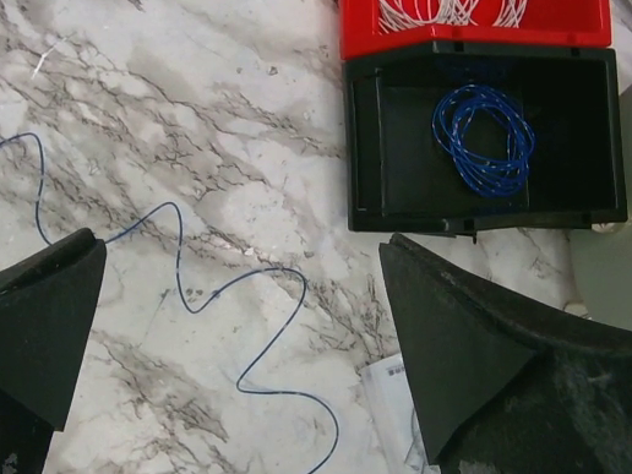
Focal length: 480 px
gap fingertips the blue coil at (481, 137) = 30.4 cm
